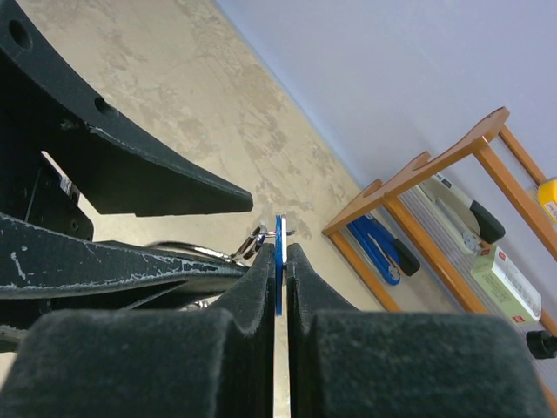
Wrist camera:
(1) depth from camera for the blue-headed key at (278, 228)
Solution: 12.5 cm
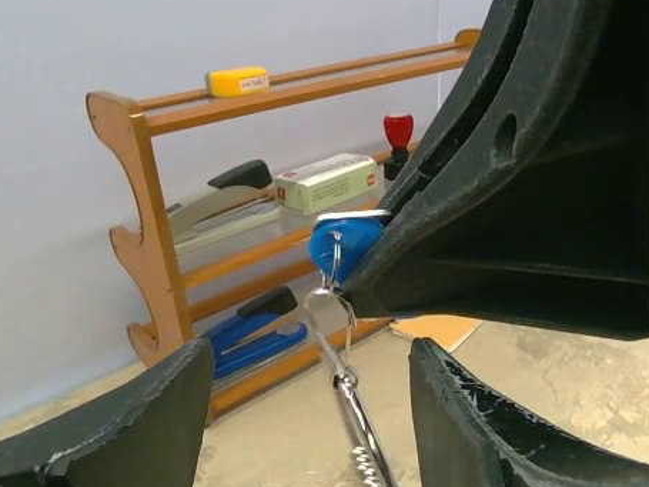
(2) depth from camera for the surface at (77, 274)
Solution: 61.3 cm
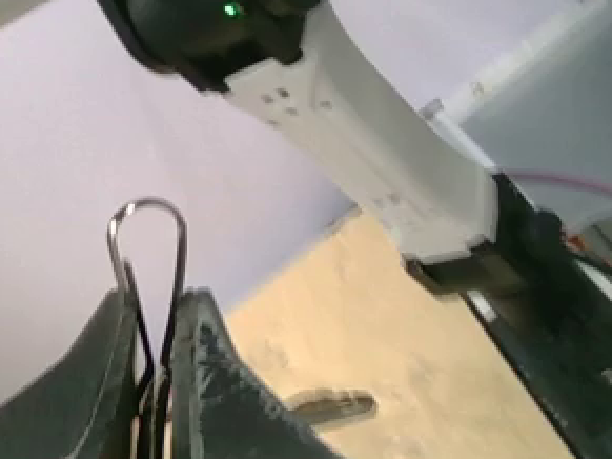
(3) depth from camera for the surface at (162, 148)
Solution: 79.8 cm
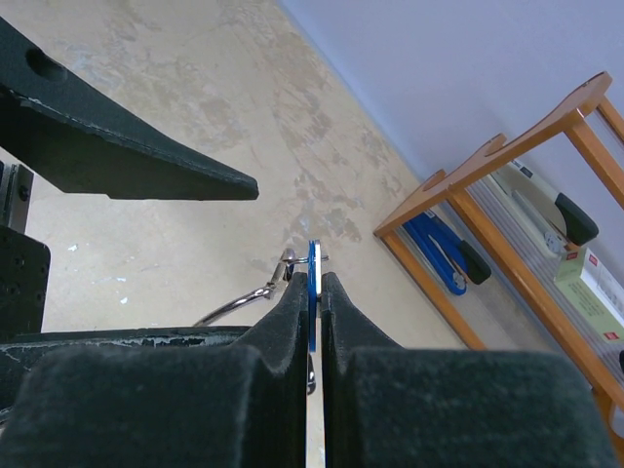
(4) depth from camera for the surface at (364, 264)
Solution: 53.6 cm
